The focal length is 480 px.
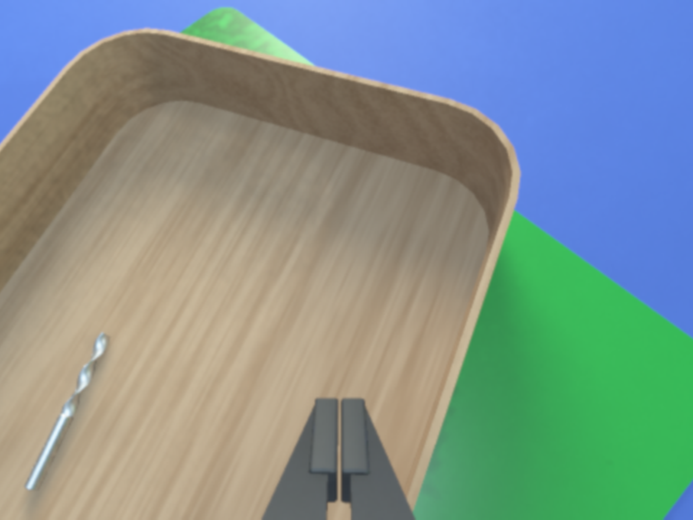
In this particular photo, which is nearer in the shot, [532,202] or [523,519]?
[523,519]

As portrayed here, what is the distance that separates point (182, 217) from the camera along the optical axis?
228 millimetres

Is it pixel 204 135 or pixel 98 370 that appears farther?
pixel 204 135

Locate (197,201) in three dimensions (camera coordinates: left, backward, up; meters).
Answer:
(0.073, -0.232, 0.028)

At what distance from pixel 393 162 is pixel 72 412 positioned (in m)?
0.176

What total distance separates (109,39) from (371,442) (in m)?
0.215

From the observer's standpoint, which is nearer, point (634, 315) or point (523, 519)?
point (523, 519)

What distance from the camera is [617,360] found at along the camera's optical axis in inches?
7.46

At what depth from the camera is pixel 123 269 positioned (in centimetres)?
21.9

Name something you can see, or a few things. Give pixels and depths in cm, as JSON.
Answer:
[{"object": "tray", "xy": [198, 285], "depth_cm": 21.3}]

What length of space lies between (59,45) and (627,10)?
0.331 metres

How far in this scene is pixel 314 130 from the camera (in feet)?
0.785

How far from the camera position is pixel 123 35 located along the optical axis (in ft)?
0.725

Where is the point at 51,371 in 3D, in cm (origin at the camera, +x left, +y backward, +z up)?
(12.6, -20.1, -4.8)

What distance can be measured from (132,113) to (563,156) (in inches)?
8.71

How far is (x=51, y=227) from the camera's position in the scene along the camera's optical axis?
0.232 metres

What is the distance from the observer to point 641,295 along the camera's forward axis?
7.88 inches

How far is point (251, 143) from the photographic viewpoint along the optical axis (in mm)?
244
